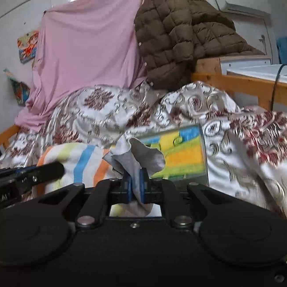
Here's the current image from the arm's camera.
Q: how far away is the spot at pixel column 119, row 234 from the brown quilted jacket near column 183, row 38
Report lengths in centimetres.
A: That's roughly 89.1 centimetres.
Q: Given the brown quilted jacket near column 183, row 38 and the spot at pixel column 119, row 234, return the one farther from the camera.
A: The brown quilted jacket near column 183, row 38 is further away.
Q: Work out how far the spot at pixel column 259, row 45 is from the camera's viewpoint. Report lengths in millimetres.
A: Close to 1312 millimetres.
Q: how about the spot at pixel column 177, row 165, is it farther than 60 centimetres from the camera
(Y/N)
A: N.
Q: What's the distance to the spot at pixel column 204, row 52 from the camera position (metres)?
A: 0.696 metres or so.
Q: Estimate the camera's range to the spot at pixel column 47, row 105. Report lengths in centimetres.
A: I'd estimate 98.2 centimetres.
